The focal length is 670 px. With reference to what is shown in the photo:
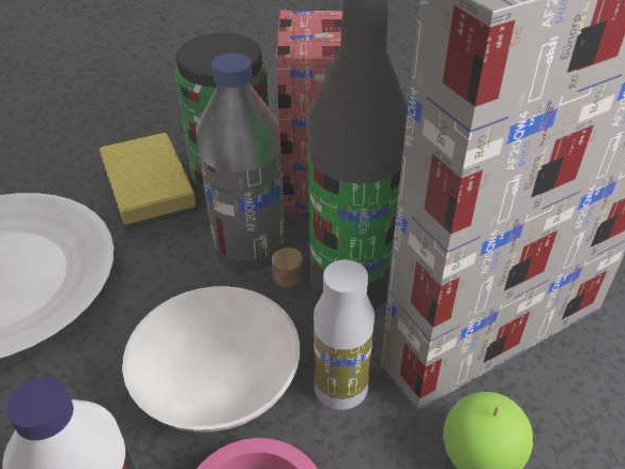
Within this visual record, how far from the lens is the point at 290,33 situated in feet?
1.98

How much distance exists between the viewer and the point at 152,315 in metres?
0.56

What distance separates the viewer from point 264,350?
56.0 cm

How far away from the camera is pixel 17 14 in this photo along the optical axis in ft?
3.34

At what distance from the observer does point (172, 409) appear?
51.9cm

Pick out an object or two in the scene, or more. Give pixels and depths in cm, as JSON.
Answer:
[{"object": "bottle", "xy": [241, 168], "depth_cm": 55.2}, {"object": "sponge", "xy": [148, 180], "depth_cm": 69.3}]

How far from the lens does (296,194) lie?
67.8cm

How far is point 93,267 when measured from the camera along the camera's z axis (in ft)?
2.04

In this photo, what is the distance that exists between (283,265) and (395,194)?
0.457 feet

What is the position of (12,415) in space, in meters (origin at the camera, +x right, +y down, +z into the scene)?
(-0.152, 0.092, 0.345)

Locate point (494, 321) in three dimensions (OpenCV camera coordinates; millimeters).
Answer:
(137, 65, 498)

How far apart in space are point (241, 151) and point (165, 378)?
7.56 inches

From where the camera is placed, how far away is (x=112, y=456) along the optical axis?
0.38m

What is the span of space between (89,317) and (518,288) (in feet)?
1.20
